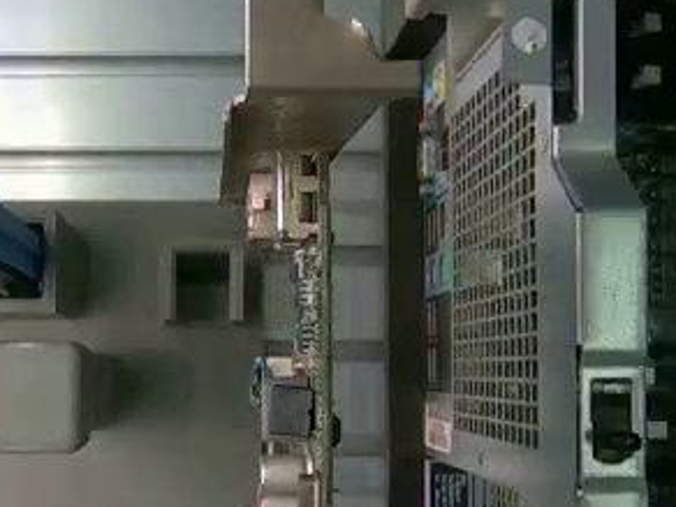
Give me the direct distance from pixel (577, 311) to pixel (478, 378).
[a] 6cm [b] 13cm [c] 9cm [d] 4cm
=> [c] 9cm
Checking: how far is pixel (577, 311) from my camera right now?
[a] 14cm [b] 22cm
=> [b] 22cm
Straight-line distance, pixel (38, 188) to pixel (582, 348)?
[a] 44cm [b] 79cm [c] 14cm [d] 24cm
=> [d] 24cm
